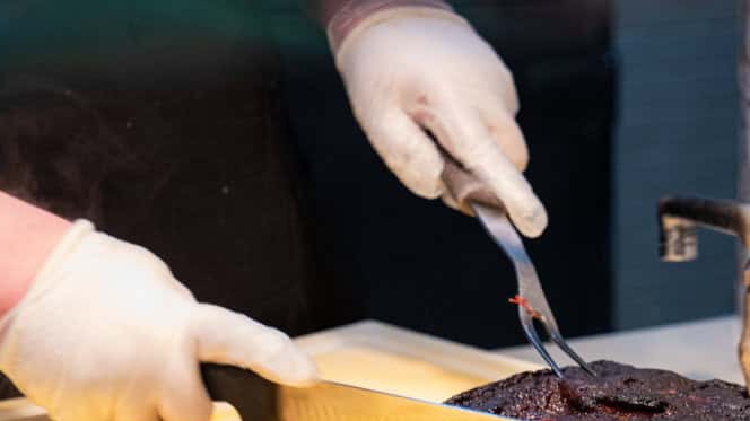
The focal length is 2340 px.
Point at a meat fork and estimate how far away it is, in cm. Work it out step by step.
Position in the image: (517, 257)
Endpoints: (444, 151), (587, 374)
Span in pixels = sqrt((587 - 444)^2 + (374 - 151)^2) = 265 px
Real span ≈ 15.1 cm
Distance from the camera = focal length * real span / span in pixels = 2340 * 15.1 / 265 = 133.3 cm
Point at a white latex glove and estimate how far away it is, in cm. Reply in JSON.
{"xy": [125, 341], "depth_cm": 123.2}
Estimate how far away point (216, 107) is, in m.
1.501
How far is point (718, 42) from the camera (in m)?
1.755
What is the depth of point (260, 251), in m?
1.548
